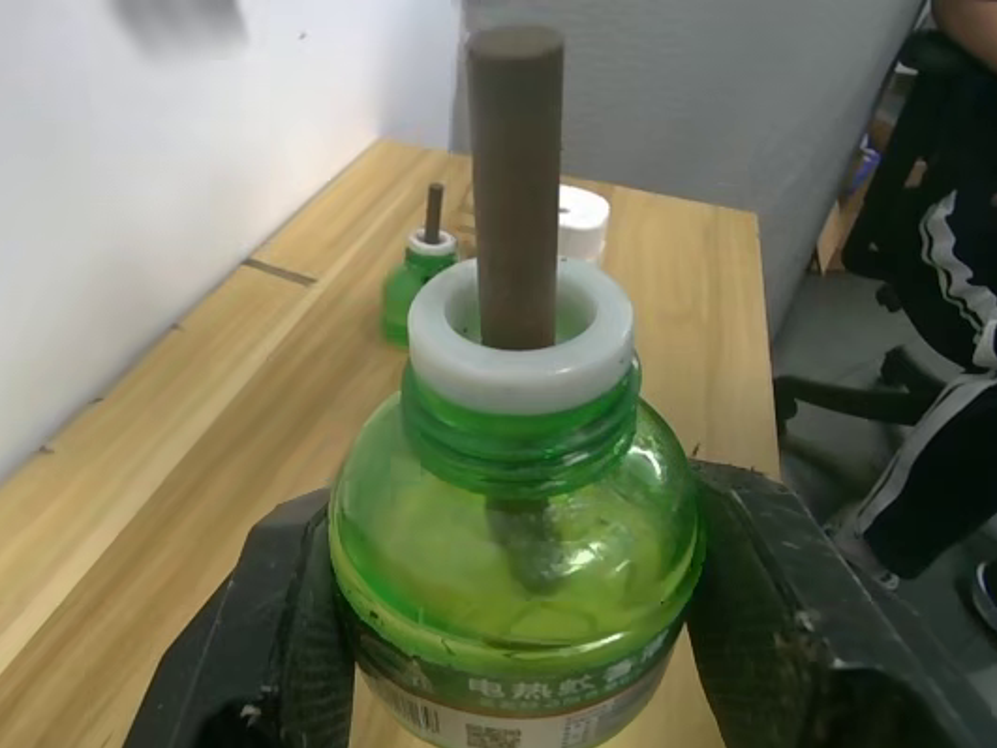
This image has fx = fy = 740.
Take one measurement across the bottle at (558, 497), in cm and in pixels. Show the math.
Physical size ≈ 3.9 cm
Edges: (332, 558), (688, 463)
Apparent size = √((688 − 332)² + (558 − 463)²) = 368 px
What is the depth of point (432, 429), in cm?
7.0
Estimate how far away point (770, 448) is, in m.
0.34
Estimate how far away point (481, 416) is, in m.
0.07
